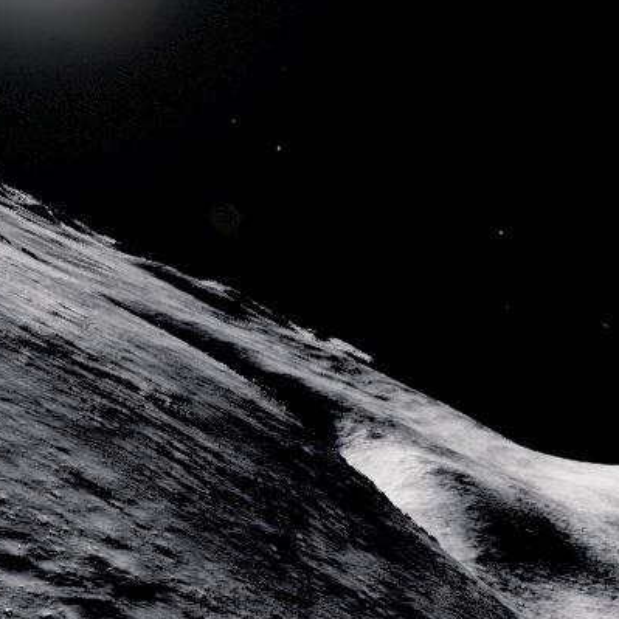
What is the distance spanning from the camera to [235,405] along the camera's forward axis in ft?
90.6

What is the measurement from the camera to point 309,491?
889 inches

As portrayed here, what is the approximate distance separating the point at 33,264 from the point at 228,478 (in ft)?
100

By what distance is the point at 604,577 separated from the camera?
81.7m

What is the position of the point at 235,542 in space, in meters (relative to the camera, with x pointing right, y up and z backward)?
(-2.06, -6.31, -13.21)

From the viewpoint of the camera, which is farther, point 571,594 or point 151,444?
point 571,594

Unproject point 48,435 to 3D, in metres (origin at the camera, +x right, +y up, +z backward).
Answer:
(-6.39, -3.10, -11.67)

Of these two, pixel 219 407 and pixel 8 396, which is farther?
pixel 219 407

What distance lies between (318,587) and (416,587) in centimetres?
840

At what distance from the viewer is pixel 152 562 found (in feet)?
32.0

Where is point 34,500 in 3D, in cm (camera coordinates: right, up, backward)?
(-523, -364, -903)

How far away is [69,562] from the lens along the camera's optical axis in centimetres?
811

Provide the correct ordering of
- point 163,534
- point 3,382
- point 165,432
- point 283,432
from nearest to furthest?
point 163,534
point 3,382
point 165,432
point 283,432

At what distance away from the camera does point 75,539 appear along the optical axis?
8783mm

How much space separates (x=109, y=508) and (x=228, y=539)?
12.6 feet

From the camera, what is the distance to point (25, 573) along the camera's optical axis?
7245 millimetres

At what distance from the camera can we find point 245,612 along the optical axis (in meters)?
10.5

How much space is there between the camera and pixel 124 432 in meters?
14.9

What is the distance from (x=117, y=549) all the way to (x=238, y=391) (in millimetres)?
22035

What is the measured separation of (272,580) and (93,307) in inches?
958

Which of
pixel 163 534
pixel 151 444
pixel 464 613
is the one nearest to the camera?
pixel 163 534

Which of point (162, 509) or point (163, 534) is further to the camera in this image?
point (162, 509)

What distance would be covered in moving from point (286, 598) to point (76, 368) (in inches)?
426
